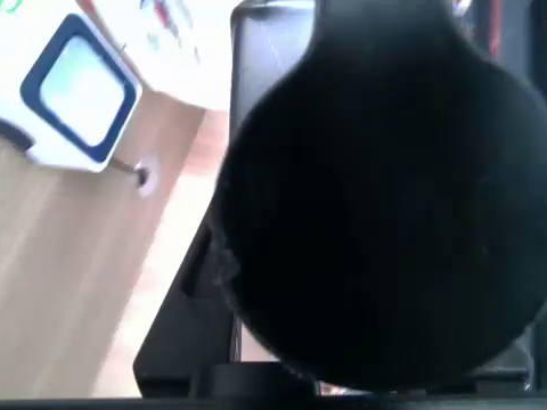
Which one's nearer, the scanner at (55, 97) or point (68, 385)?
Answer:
the scanner at (55, 97)
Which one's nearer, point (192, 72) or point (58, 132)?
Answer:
point (58, 132)
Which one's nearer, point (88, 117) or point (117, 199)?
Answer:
point (88, 117)
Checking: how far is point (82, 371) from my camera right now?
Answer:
around 45.6 centimetres
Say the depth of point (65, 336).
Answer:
around 42.2 centimetres
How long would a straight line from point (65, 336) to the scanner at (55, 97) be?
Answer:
around 29.0 centimetres
